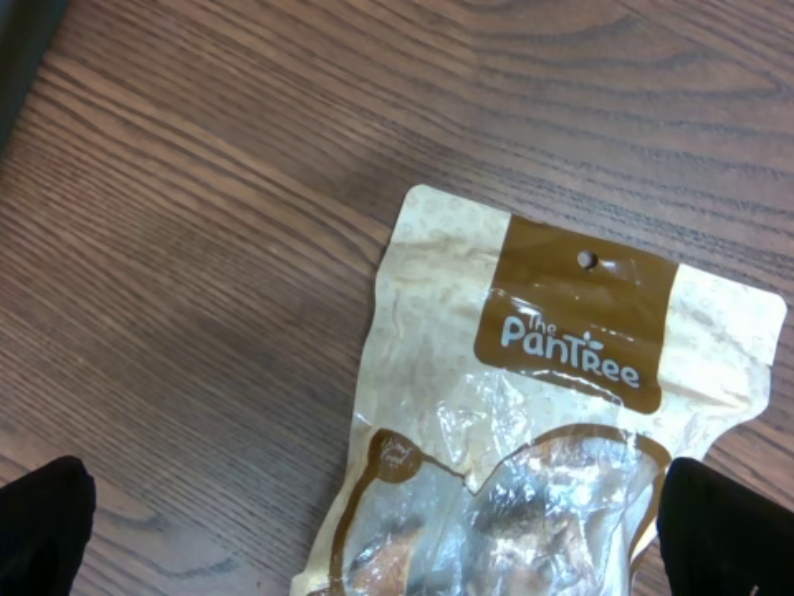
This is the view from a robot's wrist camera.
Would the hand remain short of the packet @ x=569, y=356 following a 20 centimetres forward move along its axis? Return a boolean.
false
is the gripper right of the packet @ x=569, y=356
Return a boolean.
false
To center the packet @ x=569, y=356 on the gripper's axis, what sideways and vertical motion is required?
7.5 centimetres right / 3.3 centimetres down
